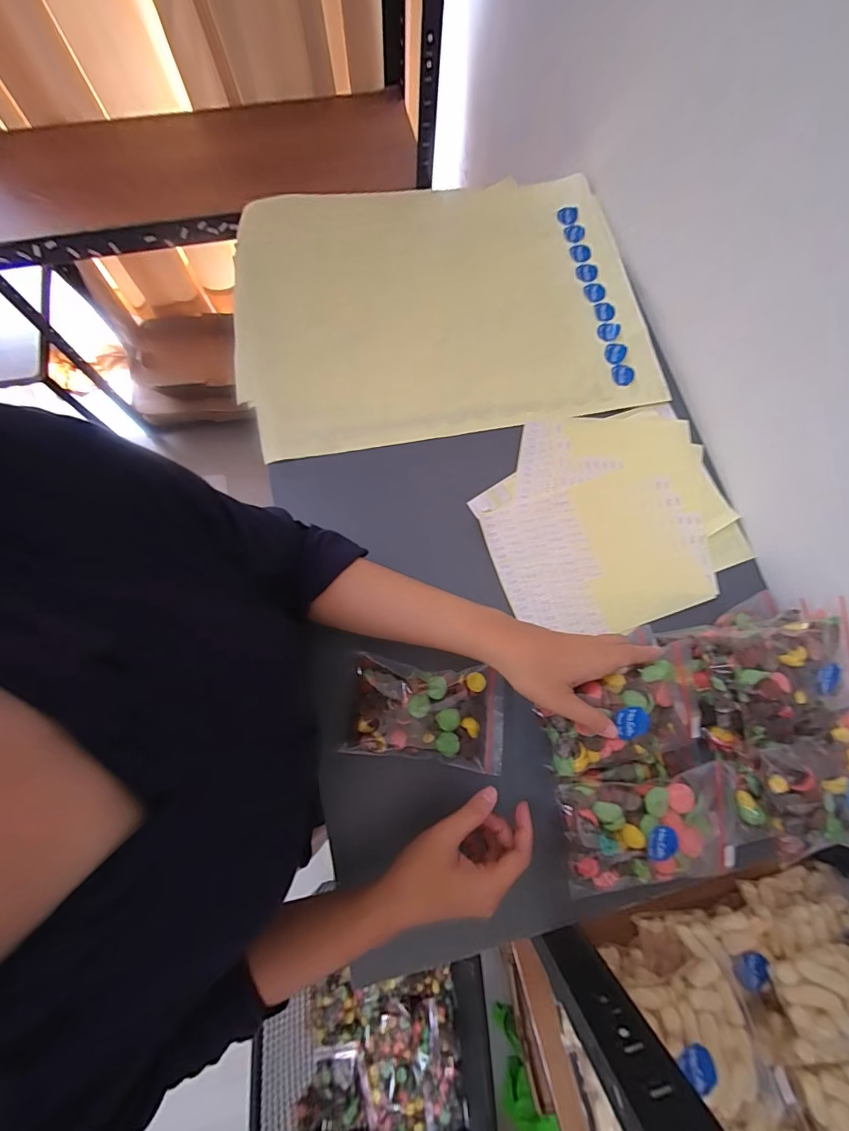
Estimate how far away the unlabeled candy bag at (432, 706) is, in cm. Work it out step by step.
Edges: (351, 703), (503, 725)
Actual size ≈ 13.9 cm
Size in pixels = sqrt((503 - 351)^2 + (725 - 703)^2) = 154 px
Focal length ≈ 430 px
Distance = focal length * actual size / size in pixels = 430 * 13.9 / 154 = 38.8 cm
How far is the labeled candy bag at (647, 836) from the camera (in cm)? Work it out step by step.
Edges: (566, 838), (735, 814)
Actual size ≈ 13.9 cm
Size in pixels = sqrt((735 - 566)^2 + (838 - 814)^2) = 171 px
Distance = focal length * actual size / size in pixels = 430 * 13.9 / 171 = 35.0 cm
